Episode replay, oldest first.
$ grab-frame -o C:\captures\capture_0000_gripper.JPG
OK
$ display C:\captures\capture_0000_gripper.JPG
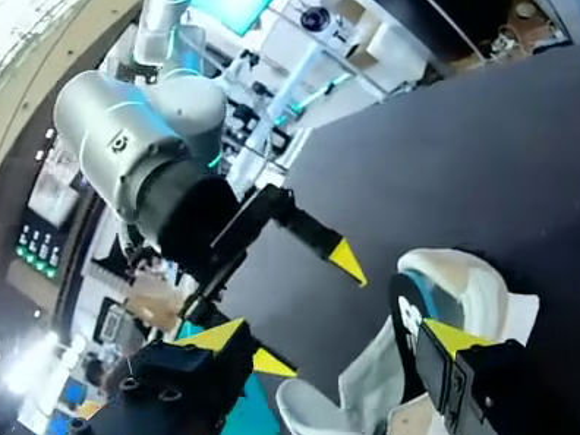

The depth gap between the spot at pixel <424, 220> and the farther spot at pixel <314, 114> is 158 inches.
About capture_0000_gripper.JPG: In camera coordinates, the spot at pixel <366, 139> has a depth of 25 inches.
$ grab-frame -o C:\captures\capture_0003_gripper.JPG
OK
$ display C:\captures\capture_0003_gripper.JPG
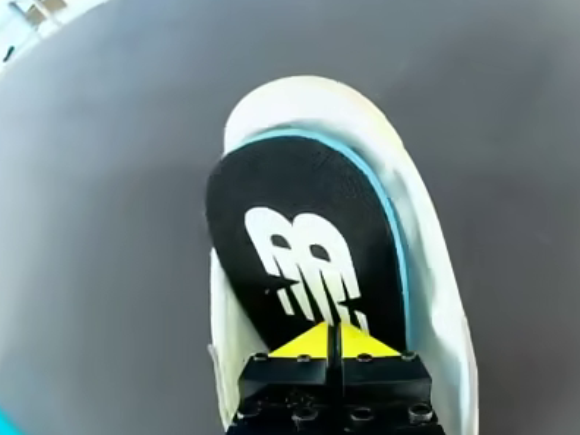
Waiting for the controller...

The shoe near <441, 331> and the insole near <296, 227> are 2 inches apart.
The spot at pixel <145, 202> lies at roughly 9 inches from the camera.
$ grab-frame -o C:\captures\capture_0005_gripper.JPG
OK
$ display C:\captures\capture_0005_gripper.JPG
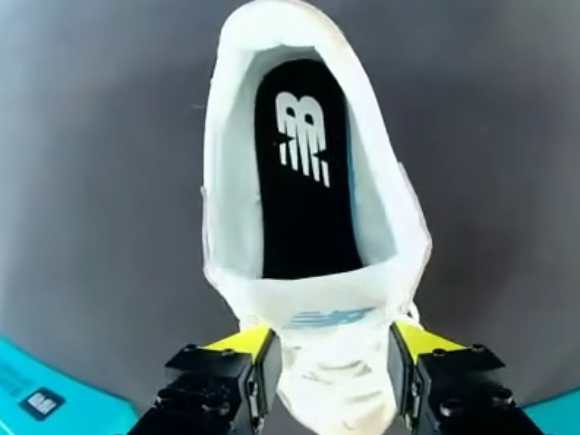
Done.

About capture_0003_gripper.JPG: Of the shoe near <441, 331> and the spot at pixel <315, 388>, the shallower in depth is the spot at pixel <315, 388>.
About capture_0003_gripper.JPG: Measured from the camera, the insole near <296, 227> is 4 inches away.
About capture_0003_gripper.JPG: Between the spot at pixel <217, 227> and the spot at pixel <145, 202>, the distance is 6 inches.
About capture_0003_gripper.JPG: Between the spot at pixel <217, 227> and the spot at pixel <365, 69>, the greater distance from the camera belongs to the spot at pixel <365, 69>.
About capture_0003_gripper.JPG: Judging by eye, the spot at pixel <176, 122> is 9 inches from the camera.
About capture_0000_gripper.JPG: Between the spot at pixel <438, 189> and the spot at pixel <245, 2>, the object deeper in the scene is the spot at pixel <245, 2>.
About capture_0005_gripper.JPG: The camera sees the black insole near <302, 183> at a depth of 7 inches.
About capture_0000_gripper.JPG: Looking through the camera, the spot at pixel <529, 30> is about 46 inches away.
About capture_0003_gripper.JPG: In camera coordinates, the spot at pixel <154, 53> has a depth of 11 inches.
